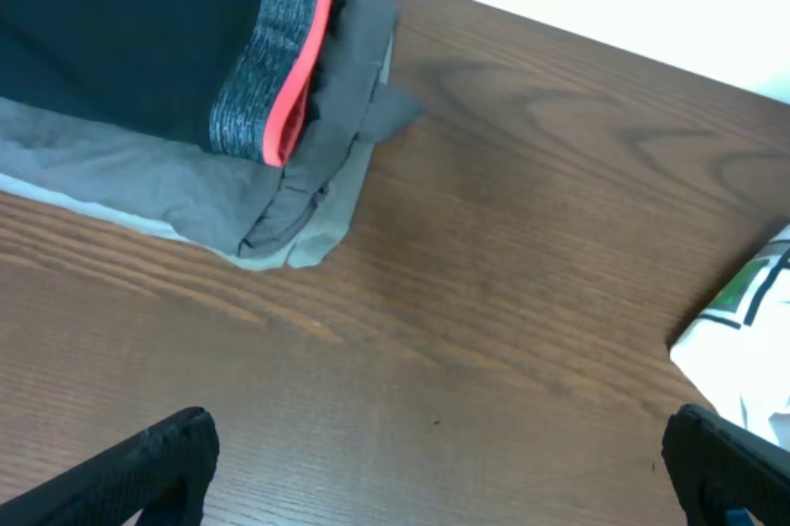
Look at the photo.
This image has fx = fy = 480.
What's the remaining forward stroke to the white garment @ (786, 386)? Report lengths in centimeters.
21 cm
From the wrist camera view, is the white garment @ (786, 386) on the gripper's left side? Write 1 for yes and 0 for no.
0
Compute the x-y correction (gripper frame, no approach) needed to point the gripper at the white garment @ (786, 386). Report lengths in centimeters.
right 26 cm, down 17 cm
